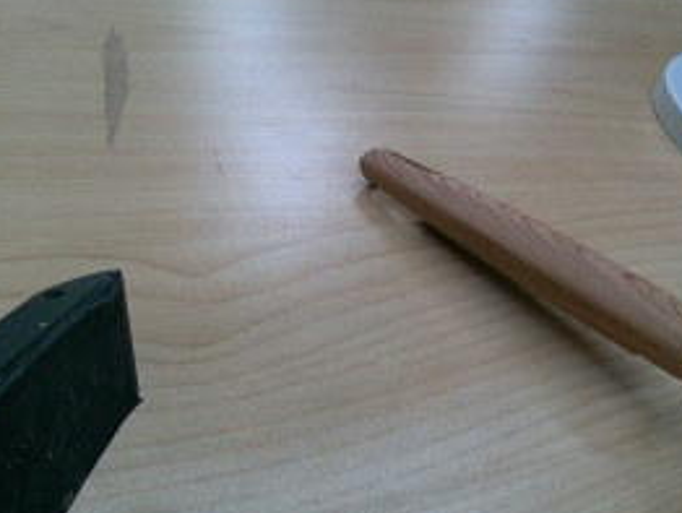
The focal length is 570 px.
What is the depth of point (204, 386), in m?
0.134
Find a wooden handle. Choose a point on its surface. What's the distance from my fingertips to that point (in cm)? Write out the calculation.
Where the fingertips would meet: pixel (404, 291), depth ≈ 11.2 cm
Wooden handle: pixel (644, 318), depth ≈ 14.3 cm
Forward = object depth - fingertip depth = 14.3 - 11.2 = 3.1 cm
Right of the fingertips ≈ 6.4 cm
Down from the fingertips ≈ 0.8 cm
Distance = √(forward² + right² + down²) = √(3.1² + 6.4² + 0.8²) = 7.2 cm
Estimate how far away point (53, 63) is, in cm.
22.3
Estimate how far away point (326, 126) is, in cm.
22.5
